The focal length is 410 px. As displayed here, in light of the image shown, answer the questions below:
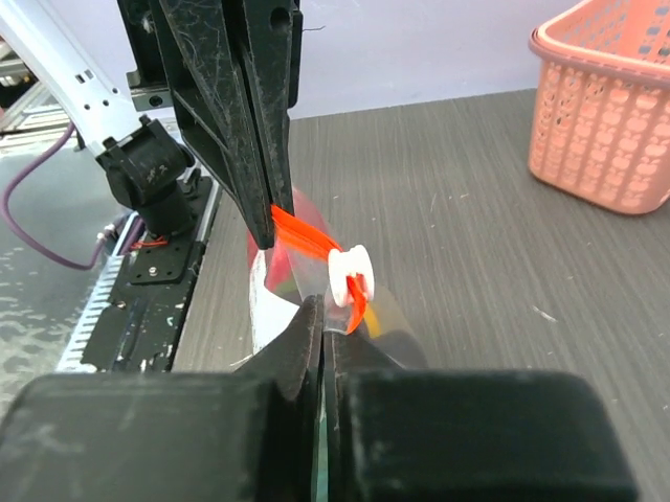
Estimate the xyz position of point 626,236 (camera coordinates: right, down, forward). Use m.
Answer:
(0.324, -0.020, 0.443)

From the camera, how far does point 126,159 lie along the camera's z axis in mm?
436

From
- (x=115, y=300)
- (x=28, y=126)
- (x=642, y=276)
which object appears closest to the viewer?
(x=642, y=276)

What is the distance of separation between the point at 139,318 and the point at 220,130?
380 mm

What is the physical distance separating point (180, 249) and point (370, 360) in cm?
48.0

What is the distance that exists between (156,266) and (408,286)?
1.012 ft

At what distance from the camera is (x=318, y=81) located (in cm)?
69.9

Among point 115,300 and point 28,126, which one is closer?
point 115,300

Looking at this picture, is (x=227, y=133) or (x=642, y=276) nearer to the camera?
(x=227, y=133)

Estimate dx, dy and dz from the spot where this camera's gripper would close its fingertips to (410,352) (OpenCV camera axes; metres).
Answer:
(0.077, 0.072, 0.229)

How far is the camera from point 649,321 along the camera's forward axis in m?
0.38

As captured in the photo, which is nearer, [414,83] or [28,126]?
[414,83]

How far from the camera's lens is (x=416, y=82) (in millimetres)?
698

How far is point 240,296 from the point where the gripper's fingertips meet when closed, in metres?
0.34

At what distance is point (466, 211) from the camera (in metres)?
0.50

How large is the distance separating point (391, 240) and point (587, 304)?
212mm

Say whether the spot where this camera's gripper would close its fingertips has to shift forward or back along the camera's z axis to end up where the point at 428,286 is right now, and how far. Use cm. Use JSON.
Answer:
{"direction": "forward", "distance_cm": 29.0}

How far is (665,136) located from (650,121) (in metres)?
0.02

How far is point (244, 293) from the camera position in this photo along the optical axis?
18.60 inches

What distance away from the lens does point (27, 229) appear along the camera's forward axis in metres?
0.62

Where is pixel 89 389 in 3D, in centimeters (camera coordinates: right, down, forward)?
(-2.0, 1.1, 3.4)

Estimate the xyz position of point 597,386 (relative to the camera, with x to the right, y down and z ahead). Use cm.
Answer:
(22.7, 11.1, 34.5)

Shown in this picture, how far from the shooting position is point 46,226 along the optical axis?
0.62 metres

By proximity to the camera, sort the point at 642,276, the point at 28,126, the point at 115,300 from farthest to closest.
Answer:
the point at 28,126
the point at 115,300
the point at 642,276

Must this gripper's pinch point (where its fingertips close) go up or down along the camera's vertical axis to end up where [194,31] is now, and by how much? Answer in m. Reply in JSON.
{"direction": "up", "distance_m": 0.092}

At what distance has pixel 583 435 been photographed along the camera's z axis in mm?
31
